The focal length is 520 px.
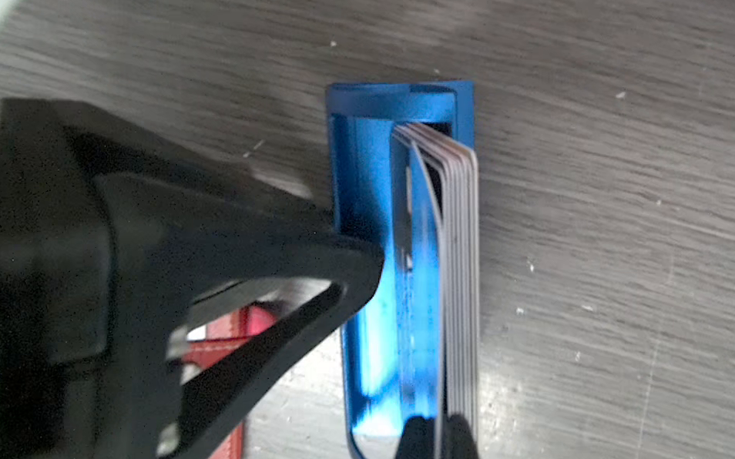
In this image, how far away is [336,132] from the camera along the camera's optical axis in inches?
5.72

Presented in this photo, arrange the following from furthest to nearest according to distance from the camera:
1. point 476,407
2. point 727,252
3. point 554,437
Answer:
point 554,437 → point 727,252 → point 476,407

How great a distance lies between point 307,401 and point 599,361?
0.335ft

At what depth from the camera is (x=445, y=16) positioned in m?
0.148

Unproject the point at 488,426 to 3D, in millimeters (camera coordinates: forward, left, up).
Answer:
(185, -42, -62)

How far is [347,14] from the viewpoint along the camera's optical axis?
15.6 centimetres

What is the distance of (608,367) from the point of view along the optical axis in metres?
0.167

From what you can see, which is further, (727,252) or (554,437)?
(554,437)

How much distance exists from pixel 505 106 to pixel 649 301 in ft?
0.243

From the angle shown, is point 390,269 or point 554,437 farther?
point 554,437

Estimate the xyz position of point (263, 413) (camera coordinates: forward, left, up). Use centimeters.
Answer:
(20.8, 3.5, -6.0)

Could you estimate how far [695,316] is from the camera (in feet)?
0.507

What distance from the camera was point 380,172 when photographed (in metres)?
0.147

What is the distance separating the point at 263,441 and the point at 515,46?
15.9 centimetres

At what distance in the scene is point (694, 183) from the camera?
0.143 meters

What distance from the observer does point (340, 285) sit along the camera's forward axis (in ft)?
0.461

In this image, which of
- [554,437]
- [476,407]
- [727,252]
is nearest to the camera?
[476,407]

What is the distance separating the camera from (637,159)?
0.476ft

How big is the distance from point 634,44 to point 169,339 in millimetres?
135

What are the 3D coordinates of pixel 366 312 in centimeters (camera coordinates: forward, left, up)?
(15.8, -0.1, -2.1)

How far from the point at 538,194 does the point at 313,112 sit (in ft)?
0.250

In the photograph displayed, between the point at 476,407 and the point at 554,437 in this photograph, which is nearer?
the point at 476,407
